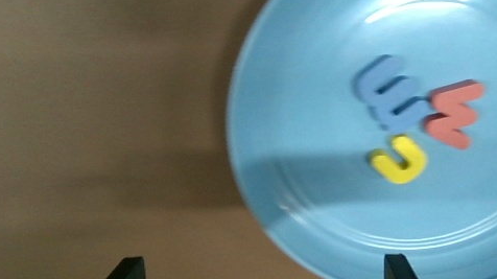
horizontal and vertical fingertip correction for the blue letter at 391,93 - Right: 5.9 cm, up: 6.5 cm
